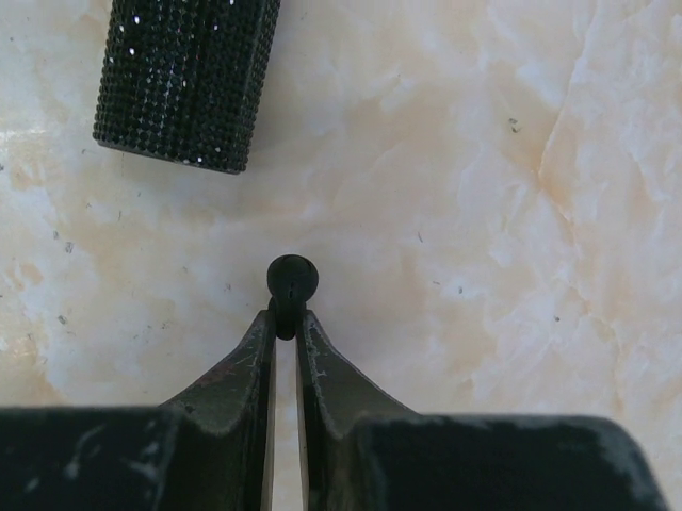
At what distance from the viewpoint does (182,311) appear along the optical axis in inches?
5.69

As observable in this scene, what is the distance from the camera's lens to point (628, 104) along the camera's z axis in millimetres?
201

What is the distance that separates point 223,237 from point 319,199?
0.04 metres

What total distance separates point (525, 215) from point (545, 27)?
7.0cm

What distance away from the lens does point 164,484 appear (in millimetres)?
33

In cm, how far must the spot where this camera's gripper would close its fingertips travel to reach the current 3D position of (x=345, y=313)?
2.7

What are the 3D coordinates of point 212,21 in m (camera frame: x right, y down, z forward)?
(-0.029, -0.053, 0.102)

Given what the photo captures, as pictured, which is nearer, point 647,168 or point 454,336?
point 454,336

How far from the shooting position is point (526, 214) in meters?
0.19

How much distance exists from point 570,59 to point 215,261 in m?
0.15

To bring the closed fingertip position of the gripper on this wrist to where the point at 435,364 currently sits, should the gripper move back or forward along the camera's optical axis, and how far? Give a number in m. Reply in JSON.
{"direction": "forward", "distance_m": 0.040}

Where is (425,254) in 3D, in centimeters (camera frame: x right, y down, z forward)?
(3.1, 0.0, 17.6)

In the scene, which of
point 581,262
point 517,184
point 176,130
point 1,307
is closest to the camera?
point 176,130

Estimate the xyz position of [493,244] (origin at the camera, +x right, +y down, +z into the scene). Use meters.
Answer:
(0.060, -0.004, 0.188)

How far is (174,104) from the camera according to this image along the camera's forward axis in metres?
0.10

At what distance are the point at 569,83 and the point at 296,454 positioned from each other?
0.582 ft

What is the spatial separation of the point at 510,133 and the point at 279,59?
0.305ft

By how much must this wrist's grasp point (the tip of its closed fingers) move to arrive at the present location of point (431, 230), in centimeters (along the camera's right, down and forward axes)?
(5.0, -3.1, 2.7)

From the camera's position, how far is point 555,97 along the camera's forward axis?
0.608 feet

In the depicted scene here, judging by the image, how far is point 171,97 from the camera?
0.10 meters

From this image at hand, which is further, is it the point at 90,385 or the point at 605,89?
the point at 605,89

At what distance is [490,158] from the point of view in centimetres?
17.9

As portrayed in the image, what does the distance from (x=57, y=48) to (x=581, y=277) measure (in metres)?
0.21

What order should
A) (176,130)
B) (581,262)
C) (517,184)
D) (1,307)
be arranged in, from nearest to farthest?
(176,130), (1,307), (517,184), (581,262)

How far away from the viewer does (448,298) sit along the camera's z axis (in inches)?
7.25

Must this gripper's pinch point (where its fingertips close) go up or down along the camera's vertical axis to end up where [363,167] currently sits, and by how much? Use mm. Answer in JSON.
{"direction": "up", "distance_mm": 52}
